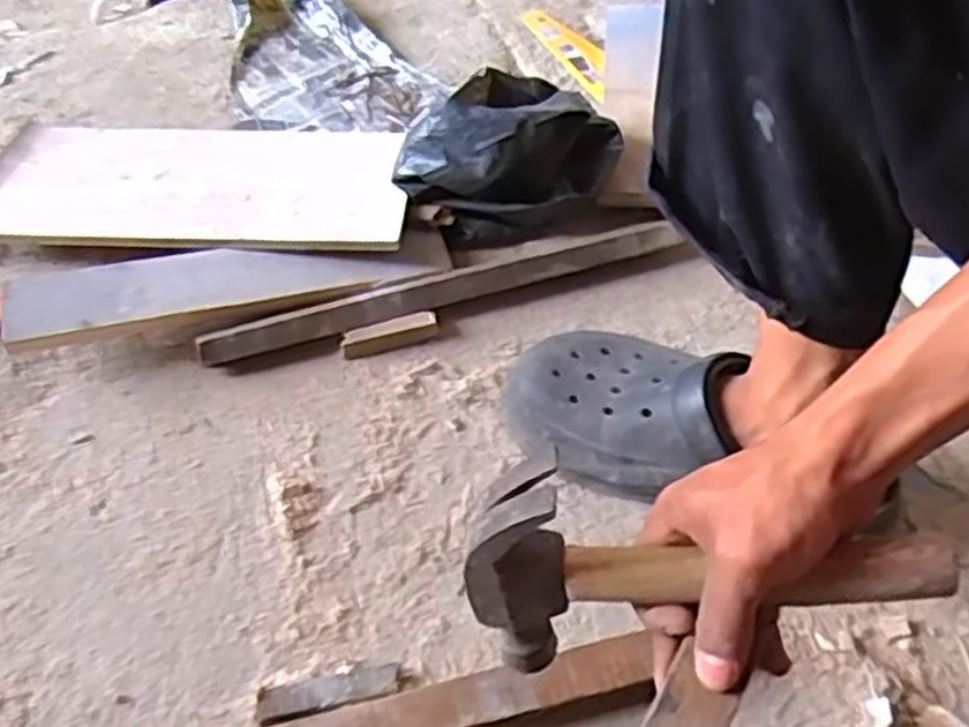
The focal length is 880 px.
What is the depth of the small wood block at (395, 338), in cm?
71.6
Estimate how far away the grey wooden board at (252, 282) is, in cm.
73.0
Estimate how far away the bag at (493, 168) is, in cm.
78.0
